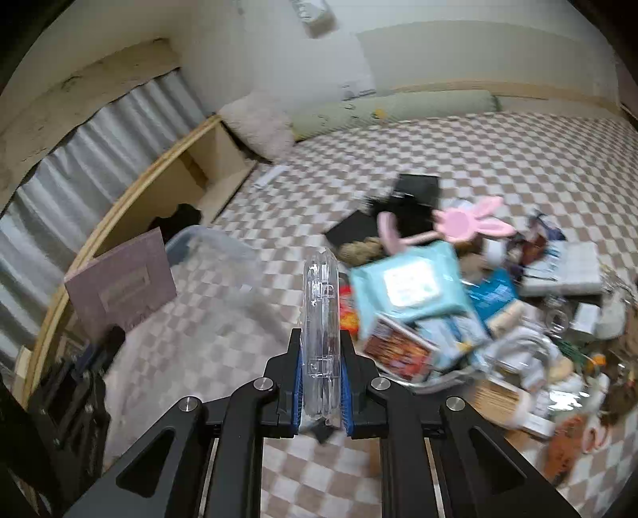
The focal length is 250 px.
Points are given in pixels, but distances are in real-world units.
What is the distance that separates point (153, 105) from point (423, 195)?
1128 millimetres

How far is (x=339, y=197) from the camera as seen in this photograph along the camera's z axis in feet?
1.991

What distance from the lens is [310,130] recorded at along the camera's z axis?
89.9 centimetres

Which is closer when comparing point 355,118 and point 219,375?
point 219,375

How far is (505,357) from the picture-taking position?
0.699ft

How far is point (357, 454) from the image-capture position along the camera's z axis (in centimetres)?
25.1

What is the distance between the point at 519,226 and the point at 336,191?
0.453 meters

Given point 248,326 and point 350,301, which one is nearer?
point 350,301

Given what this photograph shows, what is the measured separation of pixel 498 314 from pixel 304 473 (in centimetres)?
32.7

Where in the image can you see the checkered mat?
(518,159)

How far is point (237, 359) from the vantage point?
411 millimetres

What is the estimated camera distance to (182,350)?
464mm

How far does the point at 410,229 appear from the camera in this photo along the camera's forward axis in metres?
0.410

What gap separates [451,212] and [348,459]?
39.9 cm

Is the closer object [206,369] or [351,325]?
[351,325]

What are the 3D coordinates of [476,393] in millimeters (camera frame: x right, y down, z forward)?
(171, 130, 205)

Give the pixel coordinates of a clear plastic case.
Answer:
[321,318]

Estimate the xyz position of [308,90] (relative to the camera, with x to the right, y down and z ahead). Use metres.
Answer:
(-0.046, -0.798, 0.855)

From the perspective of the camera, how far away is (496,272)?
258 millimetres
